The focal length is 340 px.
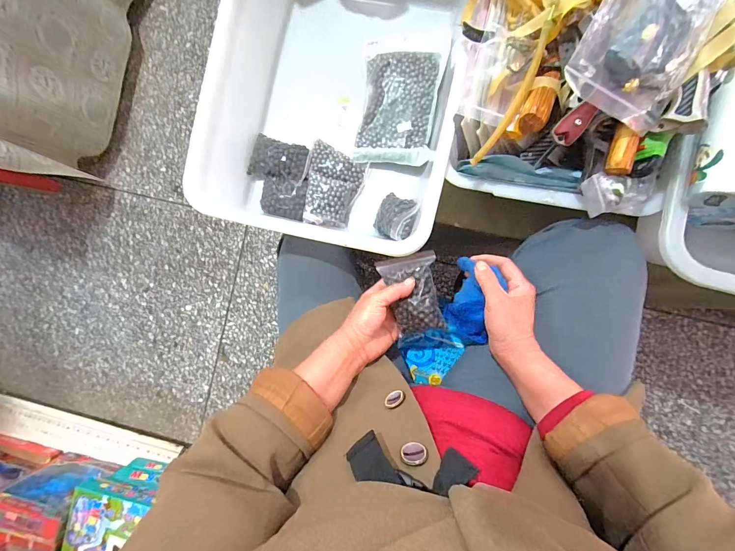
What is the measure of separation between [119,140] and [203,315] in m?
0.664

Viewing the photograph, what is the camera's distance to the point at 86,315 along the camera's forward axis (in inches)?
43.86

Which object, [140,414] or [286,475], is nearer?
[286,475]

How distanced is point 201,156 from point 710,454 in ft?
4.724

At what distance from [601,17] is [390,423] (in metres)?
0.440

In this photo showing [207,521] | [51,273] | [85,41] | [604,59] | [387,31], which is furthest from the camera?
[51,273]

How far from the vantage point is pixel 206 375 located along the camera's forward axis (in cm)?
106.2

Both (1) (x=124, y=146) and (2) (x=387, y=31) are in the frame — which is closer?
(2) (x=387, y=31)

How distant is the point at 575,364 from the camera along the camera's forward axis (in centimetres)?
42.3

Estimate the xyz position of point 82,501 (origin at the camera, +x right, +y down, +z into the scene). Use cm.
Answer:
(-61.4, 48.7, 73.7)

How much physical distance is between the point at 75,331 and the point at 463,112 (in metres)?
1.329

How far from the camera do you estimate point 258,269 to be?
3.506 feet

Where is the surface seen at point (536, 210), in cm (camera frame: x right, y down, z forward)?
(25.2, -9.7, 51.2)

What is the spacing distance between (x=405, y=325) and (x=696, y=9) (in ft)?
1.398

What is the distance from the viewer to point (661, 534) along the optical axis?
0.866 feet

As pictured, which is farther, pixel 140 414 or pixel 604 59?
pixel 140 414

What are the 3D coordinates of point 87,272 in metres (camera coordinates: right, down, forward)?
(-0.919, -0.009, 1.122)

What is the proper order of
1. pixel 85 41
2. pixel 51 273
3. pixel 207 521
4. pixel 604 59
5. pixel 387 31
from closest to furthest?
pixel 207 521, pixel 604 59, pixel 387 31, pixel 85 41, pixel 51 273

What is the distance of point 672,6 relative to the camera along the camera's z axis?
12.33 inches

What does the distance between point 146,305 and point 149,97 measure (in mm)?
691

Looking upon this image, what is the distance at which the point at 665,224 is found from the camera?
1.306 feet

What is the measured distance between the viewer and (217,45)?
49.4cm

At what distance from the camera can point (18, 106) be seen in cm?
84.4
